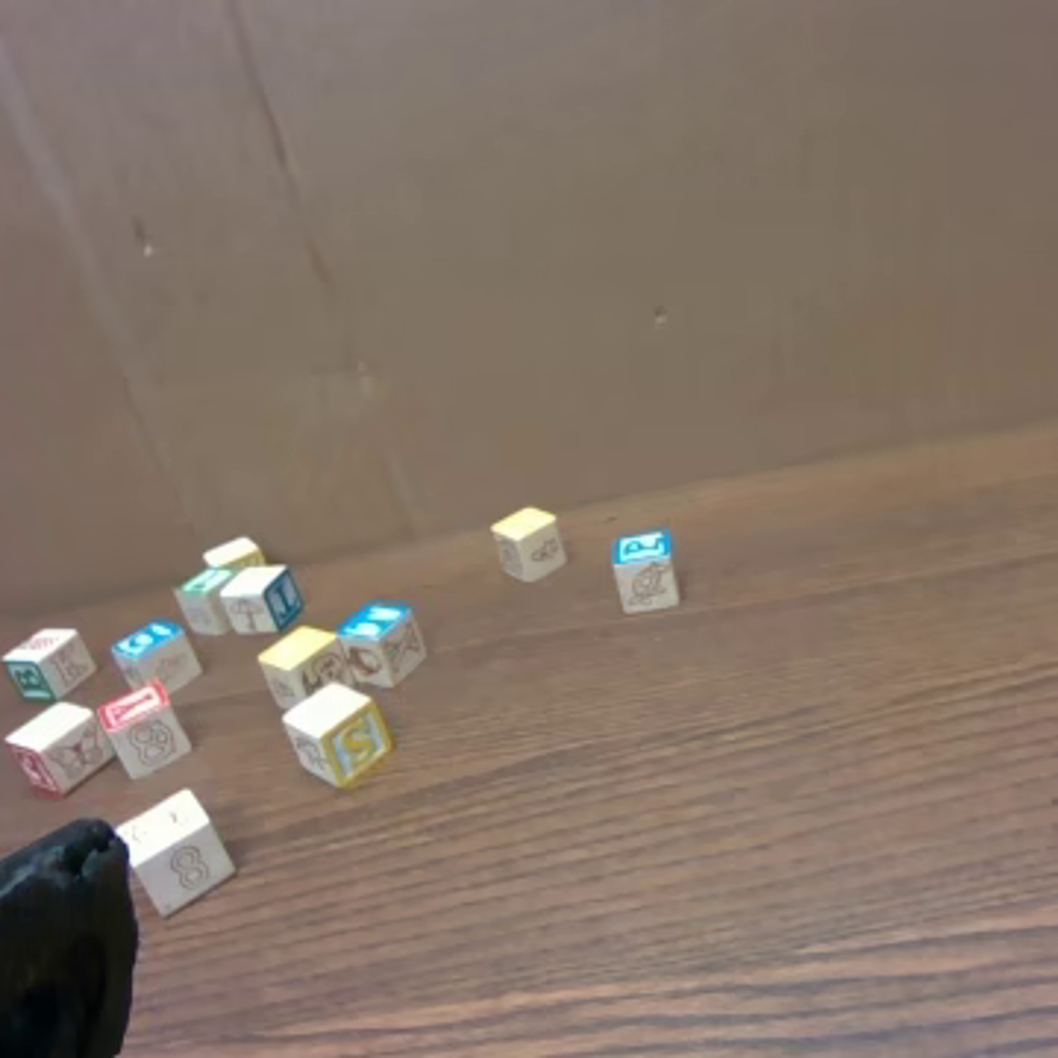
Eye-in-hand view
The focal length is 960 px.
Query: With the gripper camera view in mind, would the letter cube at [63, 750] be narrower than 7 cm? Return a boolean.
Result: True
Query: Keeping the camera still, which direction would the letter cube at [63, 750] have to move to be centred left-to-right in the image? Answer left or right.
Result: Right
